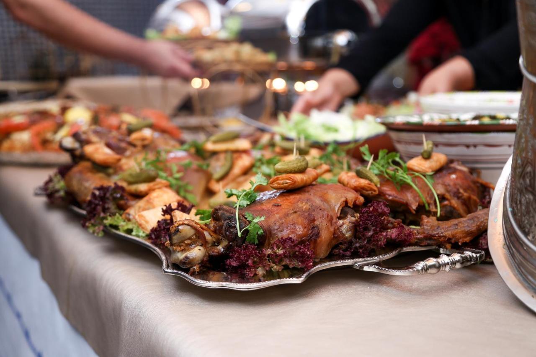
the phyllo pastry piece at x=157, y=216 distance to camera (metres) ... 0.879
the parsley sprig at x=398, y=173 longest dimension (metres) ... 0.120
